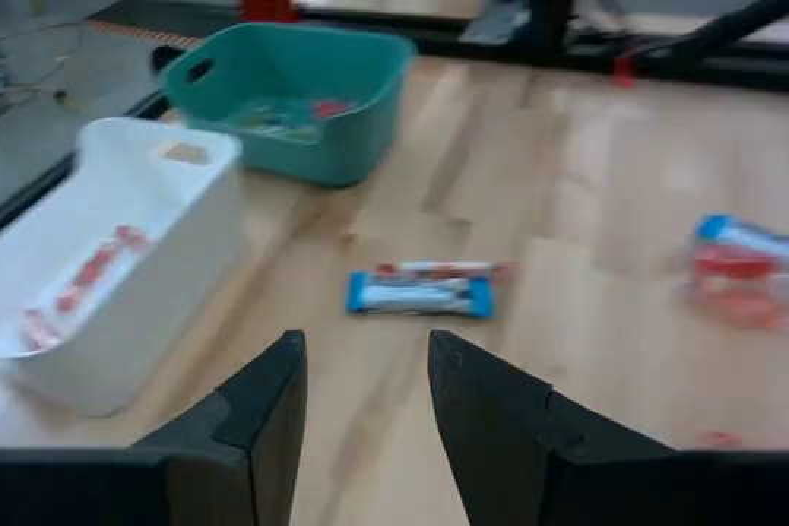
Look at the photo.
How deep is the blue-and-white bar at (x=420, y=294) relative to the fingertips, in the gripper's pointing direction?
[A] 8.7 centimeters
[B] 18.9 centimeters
B
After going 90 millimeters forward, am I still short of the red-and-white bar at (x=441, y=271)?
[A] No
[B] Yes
B
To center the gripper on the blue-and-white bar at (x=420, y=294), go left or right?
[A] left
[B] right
B
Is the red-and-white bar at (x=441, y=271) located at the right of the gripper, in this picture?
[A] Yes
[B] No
A
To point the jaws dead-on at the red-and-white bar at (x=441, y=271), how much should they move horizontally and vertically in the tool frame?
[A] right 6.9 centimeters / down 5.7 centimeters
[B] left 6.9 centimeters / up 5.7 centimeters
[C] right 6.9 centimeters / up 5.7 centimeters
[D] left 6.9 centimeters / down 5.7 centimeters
A
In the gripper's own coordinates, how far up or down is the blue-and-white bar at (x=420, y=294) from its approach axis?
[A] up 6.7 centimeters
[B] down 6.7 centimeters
B
